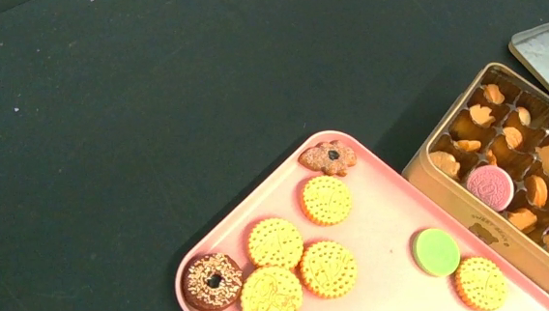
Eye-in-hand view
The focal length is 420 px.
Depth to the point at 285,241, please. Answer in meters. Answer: About 0.353 meters.
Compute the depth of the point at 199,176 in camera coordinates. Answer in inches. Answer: About 15.2 inches.
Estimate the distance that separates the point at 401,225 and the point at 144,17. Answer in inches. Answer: About 13.7 inches.
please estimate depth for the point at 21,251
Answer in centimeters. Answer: About 33.5 centimeters.
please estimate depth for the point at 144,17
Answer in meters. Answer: About 0.469 meters.
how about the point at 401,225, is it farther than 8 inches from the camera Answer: Yes.
